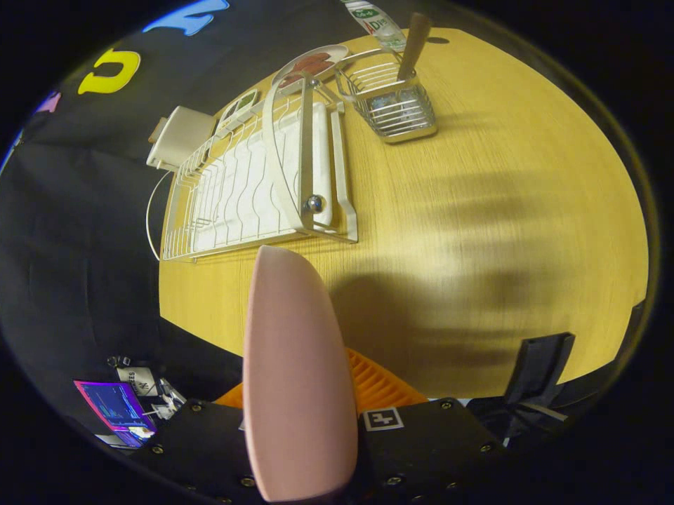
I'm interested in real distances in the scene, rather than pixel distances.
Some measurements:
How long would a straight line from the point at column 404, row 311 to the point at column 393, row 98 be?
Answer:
Estimated: 11.1 in.
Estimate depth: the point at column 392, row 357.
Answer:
About 7.4 in.
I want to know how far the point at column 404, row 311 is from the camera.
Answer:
Approximately 7.6 in.
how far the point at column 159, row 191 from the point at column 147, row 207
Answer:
5.1 in or so.
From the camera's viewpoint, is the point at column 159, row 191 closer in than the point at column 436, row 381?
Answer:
no
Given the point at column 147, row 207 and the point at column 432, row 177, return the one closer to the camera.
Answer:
Pretty sure it's the point at column 432, row 177.
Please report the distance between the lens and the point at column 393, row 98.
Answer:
Maybe 8.6 in.
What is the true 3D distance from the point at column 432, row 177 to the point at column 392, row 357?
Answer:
7.8 in
